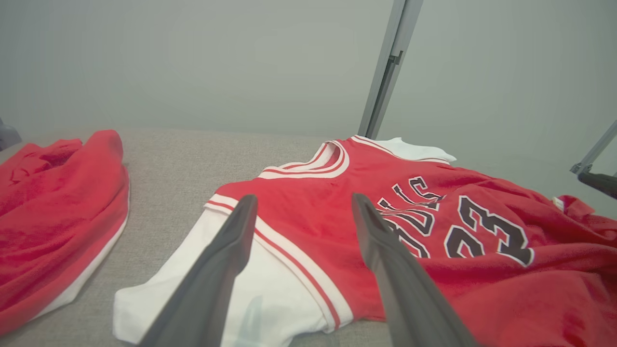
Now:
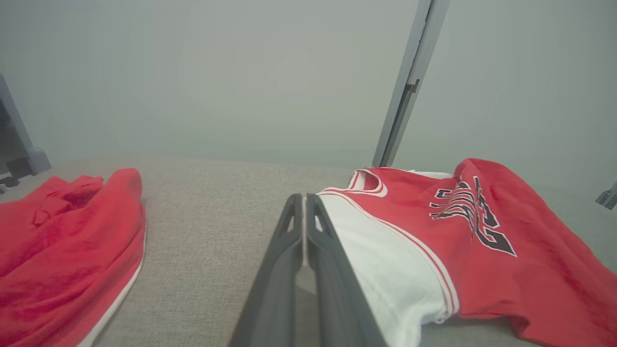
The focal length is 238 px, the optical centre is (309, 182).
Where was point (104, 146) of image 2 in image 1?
[79, 122]
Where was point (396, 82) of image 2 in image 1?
[380, 54]
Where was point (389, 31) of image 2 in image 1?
[373, 0]
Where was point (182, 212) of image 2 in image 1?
[166, 174]
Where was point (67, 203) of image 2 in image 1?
[46, 162]
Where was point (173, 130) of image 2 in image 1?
[152, 104]
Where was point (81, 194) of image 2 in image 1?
[60, 155]
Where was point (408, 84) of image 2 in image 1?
[391, 55]
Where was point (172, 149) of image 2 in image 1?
[152, 124]
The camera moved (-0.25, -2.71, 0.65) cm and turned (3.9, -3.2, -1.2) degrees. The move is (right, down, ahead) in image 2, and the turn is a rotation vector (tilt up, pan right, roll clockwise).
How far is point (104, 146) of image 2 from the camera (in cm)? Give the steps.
Same point in image 1: (79, 122)
Lens distortion: too large to triangulate
Estimated depth ~ 60.9 cm
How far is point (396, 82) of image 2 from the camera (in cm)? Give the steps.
Same point in image 1: (380, 54)
Lens distortion: small
With the camera's turn undone = (380, 54) rotated by (-3.9, 3.2, 1.2) degrees = (395, 74)
Shift in y = 74 - 82 = -8 px, too small to triangulate
Estimated depth ~ 62.0 cm
